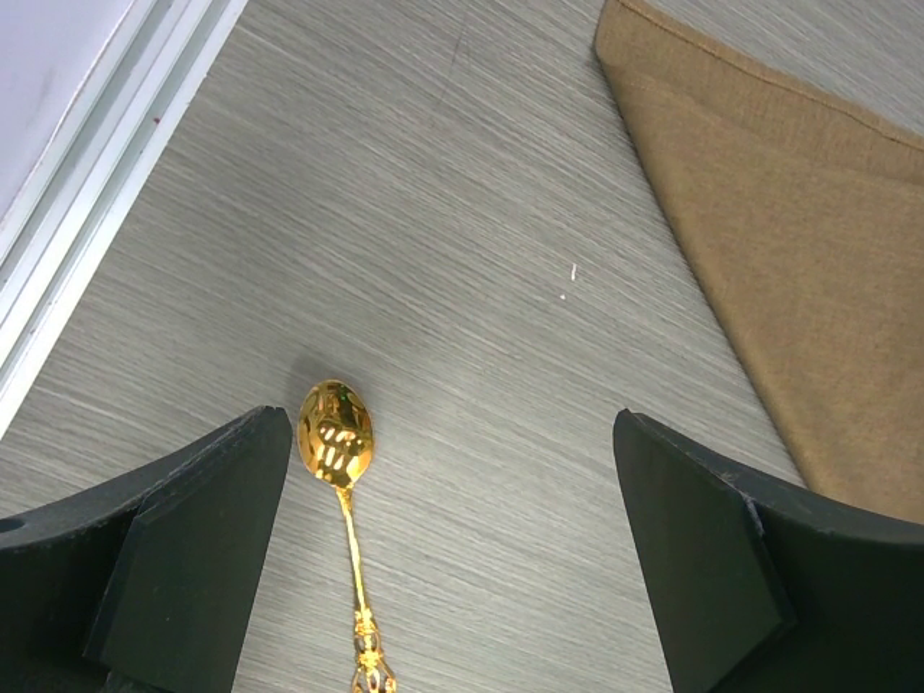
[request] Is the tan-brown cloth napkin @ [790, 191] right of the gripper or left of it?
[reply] right
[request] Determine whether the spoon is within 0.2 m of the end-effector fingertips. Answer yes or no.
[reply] yes
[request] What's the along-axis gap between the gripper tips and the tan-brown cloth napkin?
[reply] 0.251 m
